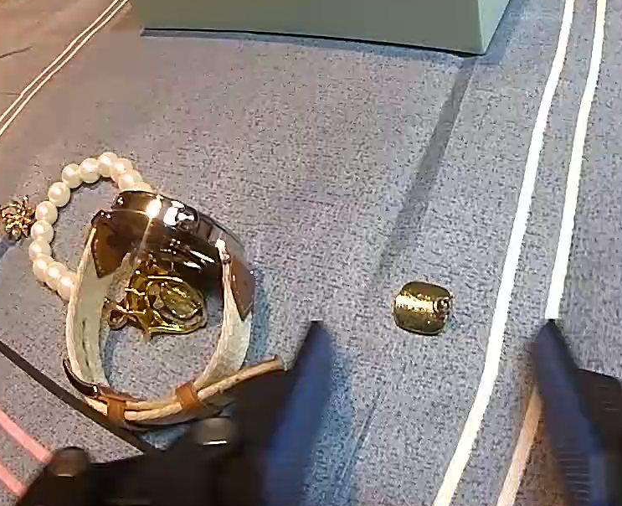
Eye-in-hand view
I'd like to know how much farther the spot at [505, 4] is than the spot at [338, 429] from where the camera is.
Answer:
5.7 cm
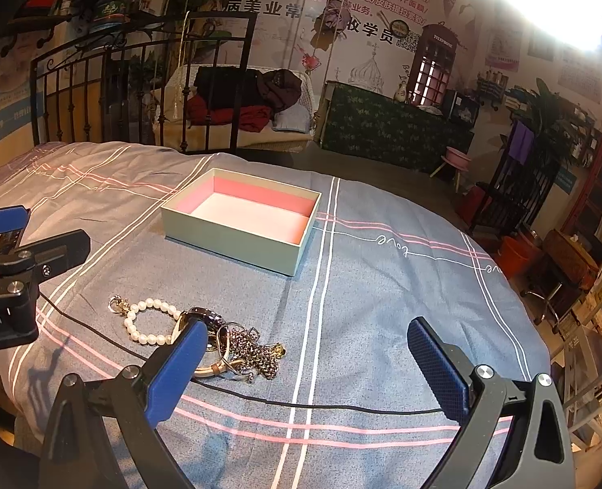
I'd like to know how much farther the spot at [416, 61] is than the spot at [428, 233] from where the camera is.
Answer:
171.4 cm
